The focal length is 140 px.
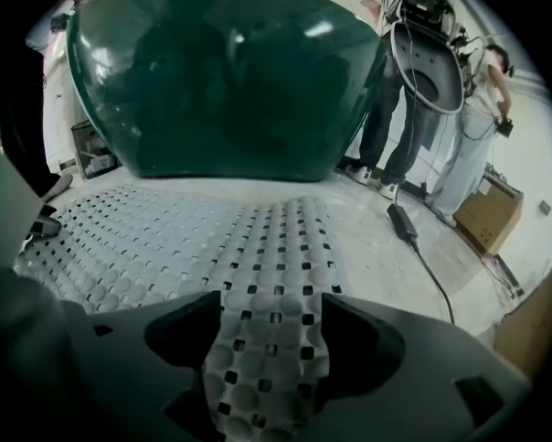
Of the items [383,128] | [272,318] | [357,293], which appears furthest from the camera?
[383,128]

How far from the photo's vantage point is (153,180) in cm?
33.0

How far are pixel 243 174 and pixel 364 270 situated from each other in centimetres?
37.6

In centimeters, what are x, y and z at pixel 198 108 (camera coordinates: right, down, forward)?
(-17.3, -25.8, 24.2)

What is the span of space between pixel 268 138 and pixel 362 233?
0.32 meters

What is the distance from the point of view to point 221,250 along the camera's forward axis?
0.452 feet

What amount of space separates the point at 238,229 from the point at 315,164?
357mm

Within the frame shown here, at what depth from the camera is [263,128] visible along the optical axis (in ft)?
1.01

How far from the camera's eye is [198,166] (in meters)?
0.34

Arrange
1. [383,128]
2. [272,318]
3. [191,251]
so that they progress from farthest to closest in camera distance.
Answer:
1. [383,128]
2. [191,251]
3. [272,318]

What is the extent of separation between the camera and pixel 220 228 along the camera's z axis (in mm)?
158

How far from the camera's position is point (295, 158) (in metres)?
0.39

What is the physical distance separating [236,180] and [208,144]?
12.5cm

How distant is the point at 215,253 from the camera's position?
5.27 inches

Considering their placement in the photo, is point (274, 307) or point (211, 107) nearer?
point (274, 307)

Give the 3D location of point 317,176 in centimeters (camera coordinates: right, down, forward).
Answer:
(14.3, -15.4, 45.5)

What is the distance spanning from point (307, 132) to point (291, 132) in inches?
1.68

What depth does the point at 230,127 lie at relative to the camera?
0.29 metres

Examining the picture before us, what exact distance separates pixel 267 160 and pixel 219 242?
0.30 meters

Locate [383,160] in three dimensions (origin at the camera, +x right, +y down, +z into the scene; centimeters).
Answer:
(80.1, -45.7, 84.7)

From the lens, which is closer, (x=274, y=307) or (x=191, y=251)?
(x=274, y=307)

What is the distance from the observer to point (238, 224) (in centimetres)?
16.8
